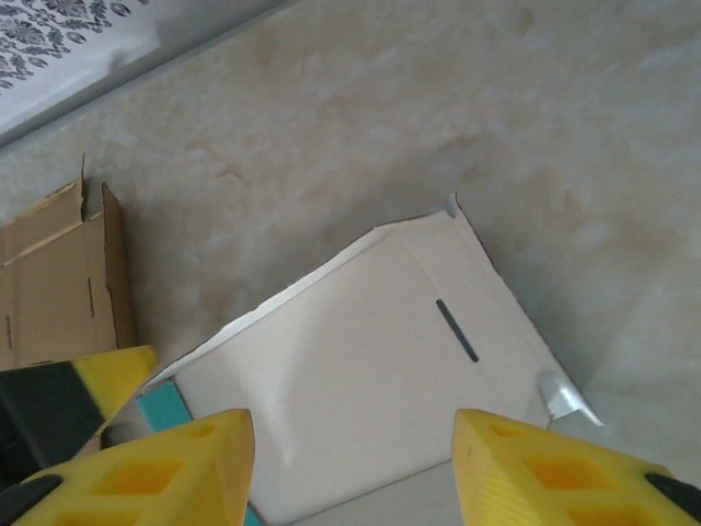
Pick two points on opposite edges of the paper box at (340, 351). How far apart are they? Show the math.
Actual size ≈ 13.4 cm
Edges: (297, 283), (417, 471)
Size in pixels = √((417 − 297)² + (471 − 283)²) = 223 px
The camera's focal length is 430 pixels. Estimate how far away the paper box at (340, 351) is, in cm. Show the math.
Depth = focal length × actual size / size in pixels = 430 × 13.4 / 223 = 25.8 cm
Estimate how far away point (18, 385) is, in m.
0.205
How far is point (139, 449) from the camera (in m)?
0.072
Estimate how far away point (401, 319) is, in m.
0.257
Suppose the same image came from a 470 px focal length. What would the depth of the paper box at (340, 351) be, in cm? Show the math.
Depth = focal length × actual size / size in pixels = 470 × 13.4 / 223 = 28.2 cm
